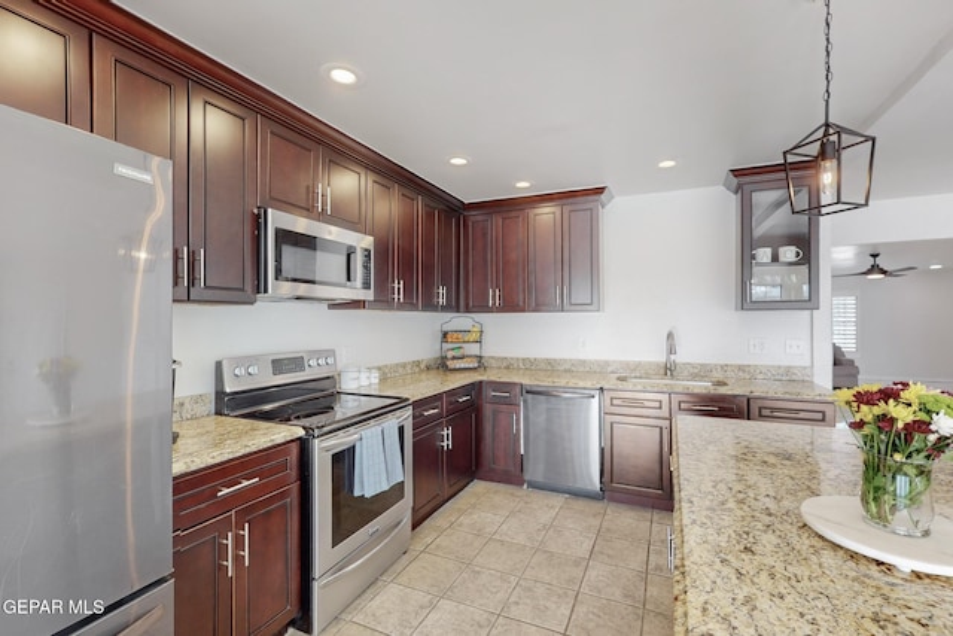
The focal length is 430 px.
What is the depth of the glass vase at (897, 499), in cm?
90.6
